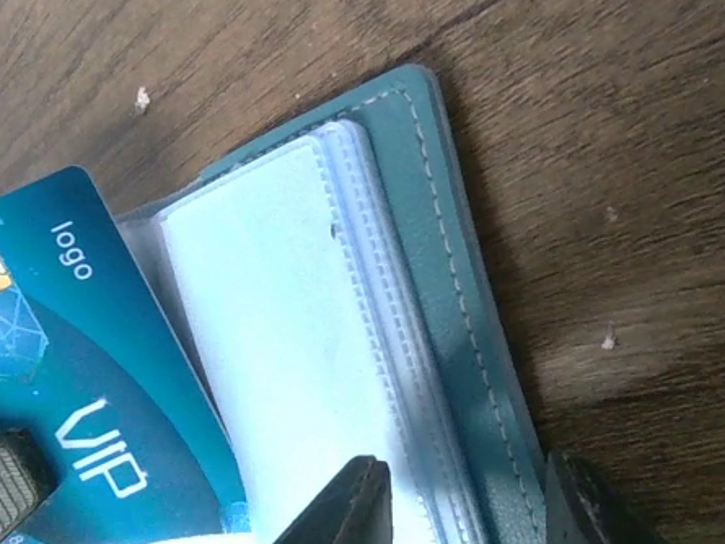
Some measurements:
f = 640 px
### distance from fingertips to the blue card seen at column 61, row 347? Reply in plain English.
The distance from the fingertips to the blue card seen at column 61, row 347 is 8.7 centimeters.

